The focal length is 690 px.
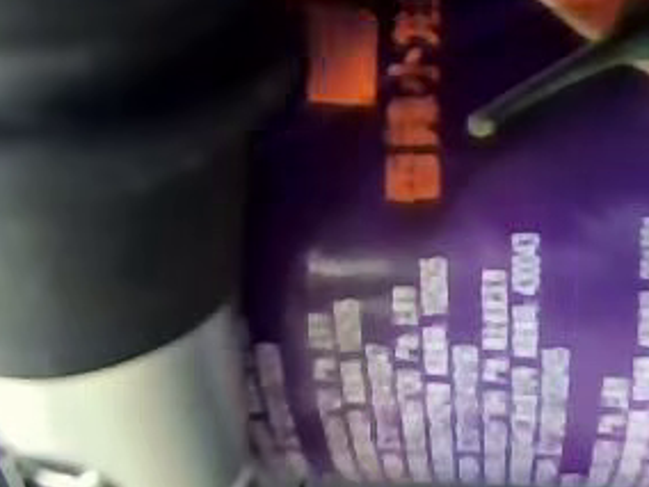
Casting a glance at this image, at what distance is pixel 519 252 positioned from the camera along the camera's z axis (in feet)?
0.218

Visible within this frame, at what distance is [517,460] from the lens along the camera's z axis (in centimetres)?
7.8

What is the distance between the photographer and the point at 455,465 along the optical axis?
80 millimetres

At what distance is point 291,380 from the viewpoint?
0.074 meters

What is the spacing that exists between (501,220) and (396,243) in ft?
0.034

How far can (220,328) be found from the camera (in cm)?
6.6

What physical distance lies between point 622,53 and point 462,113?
0.055 ft

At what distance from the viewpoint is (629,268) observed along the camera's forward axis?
66 mm

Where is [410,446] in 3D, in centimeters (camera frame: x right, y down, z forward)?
(1.0, 2.2, 7.8)

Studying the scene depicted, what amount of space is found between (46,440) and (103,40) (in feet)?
0.125

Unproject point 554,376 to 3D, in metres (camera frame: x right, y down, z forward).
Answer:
(0.023, 0.013, 0.071)

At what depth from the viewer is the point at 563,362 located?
0.070 metres

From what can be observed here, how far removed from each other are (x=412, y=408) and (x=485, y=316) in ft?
0.044

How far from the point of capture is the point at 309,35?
0.234 ft

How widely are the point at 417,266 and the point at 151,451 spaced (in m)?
0.030

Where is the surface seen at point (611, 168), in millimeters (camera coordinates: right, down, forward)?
(27, -7, 65)

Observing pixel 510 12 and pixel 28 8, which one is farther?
pixel 510 12

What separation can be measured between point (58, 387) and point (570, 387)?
1.94 inches

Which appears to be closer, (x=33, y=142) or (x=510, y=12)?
(x=33, y=142)

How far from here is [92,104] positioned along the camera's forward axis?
49 millimetres

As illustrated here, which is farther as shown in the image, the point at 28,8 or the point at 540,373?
the point at 540,373
